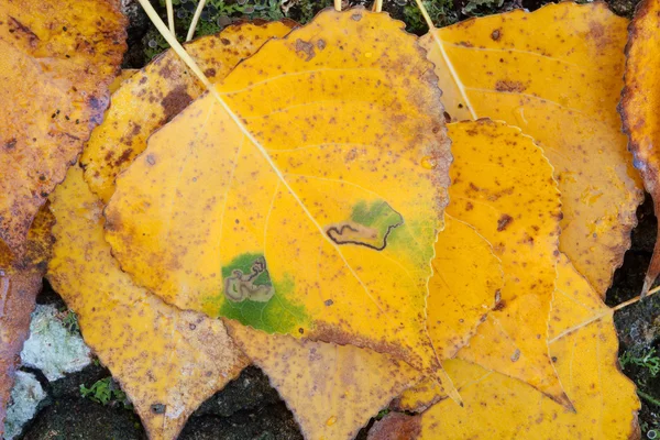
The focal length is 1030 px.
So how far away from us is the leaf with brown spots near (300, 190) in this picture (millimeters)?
163 millimeters
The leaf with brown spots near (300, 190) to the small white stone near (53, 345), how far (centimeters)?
6.3 centimeters
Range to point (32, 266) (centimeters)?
18.0 centimeters
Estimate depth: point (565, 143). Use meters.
0.182 meters
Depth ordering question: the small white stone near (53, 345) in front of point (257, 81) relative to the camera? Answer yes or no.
No
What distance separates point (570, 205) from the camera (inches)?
7.2 inches
